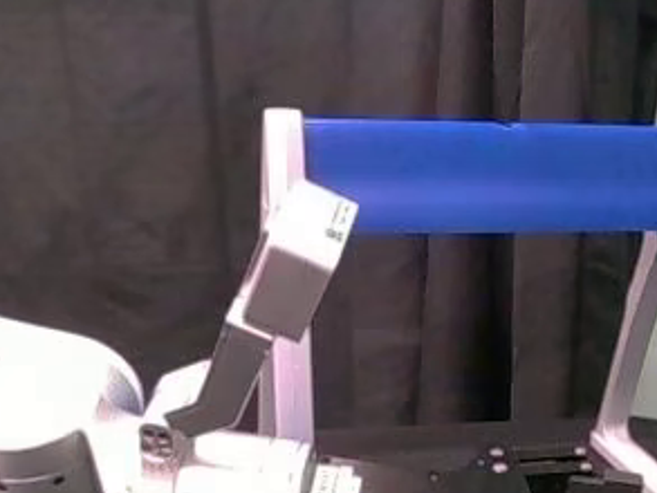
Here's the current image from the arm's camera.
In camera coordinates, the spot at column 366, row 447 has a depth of 0.75 m.
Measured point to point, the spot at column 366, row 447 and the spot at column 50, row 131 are 0.73 m apart.
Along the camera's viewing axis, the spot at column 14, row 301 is 1.30 m out.
